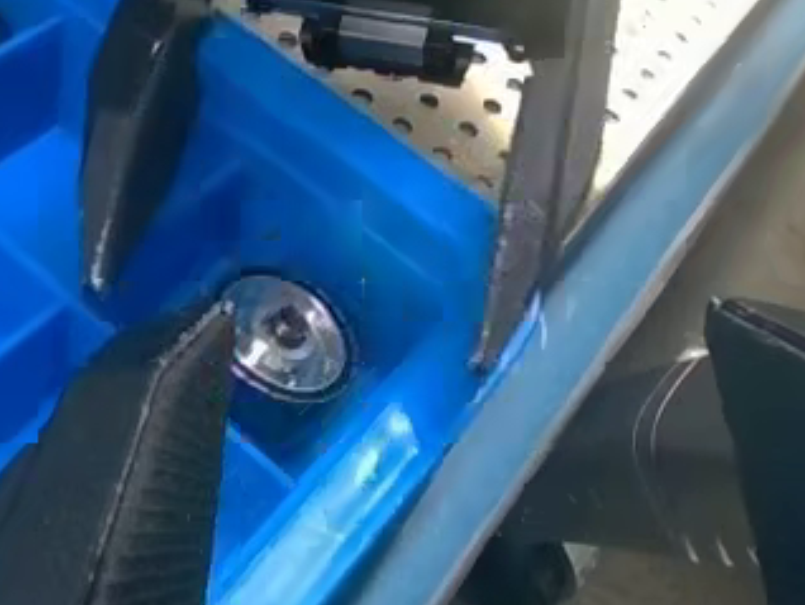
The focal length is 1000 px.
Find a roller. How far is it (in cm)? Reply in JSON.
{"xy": [272, 337], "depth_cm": 21.0}
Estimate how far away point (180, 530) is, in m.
0.08
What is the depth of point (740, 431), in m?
0.10
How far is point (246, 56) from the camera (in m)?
0.21
